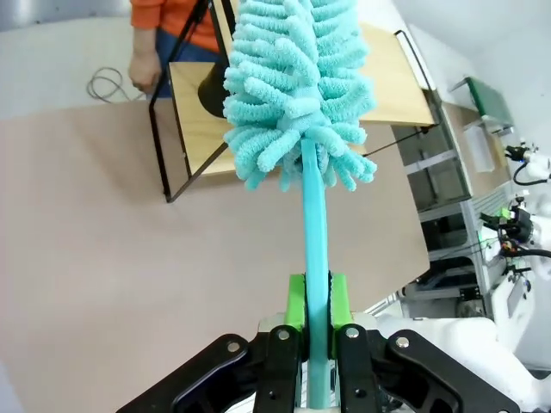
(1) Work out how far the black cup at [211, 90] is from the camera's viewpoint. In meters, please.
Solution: 0.46
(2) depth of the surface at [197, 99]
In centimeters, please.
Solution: 47
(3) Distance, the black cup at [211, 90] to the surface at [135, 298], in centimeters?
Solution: 38
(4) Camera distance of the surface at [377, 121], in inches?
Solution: 16
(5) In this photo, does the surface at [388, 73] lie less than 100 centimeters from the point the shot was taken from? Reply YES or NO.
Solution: YES
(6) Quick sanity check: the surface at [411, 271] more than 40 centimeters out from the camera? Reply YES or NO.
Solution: YES
